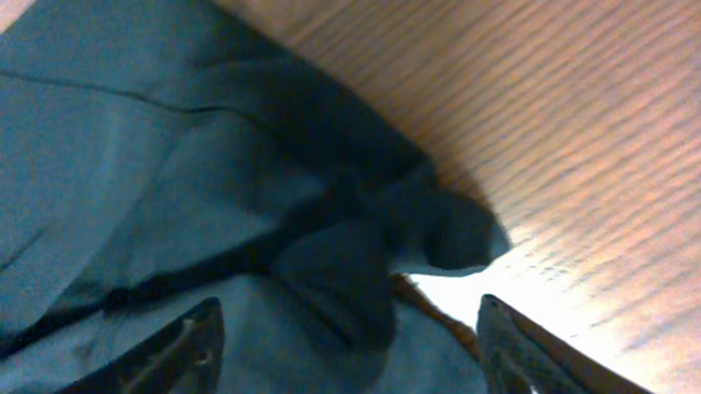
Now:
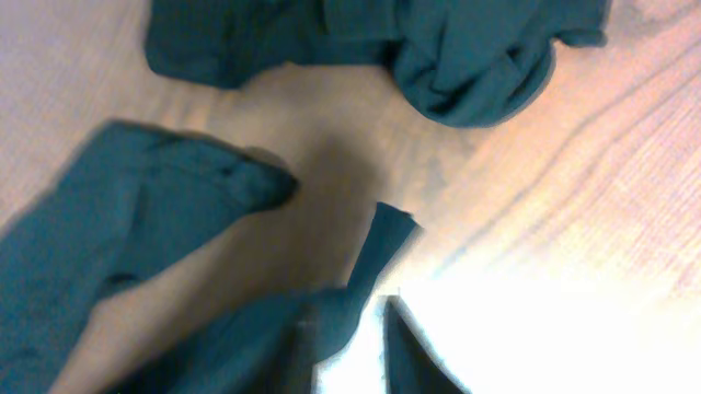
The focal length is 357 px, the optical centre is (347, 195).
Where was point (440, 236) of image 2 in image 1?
out of view
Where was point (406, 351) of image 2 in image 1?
on the gripper
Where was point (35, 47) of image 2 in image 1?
out of view
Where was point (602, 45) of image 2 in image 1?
out of view
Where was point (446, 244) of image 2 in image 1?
out of view
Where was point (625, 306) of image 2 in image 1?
out of view
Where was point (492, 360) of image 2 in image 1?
out of view
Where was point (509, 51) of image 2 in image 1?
out of view
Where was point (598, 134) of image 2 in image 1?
out of view
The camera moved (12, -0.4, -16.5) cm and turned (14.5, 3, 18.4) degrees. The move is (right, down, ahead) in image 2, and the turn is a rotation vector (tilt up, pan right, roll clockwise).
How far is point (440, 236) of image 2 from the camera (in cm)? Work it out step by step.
Same point in image 1: out of view, so can't triangulate
Depth ≈ 28.2 cm
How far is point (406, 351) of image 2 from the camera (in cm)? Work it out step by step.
Same point in image 1: it moves with the camera, so can't triangulate
Depth ≈ 6.5 cm
